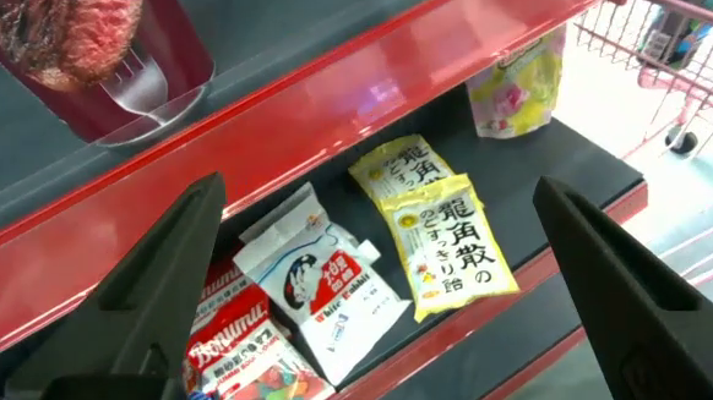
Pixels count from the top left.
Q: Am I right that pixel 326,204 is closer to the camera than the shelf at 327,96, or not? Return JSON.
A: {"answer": false}
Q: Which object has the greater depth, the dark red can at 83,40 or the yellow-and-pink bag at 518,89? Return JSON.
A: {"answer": "yellow-and-pink bag"}
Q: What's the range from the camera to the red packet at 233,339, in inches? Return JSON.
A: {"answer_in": 19.2}
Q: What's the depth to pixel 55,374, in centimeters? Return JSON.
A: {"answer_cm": 6.3}
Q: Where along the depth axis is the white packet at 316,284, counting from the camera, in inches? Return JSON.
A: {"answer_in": 20.1}
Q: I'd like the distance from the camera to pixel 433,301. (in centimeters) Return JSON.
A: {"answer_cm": 48.7}
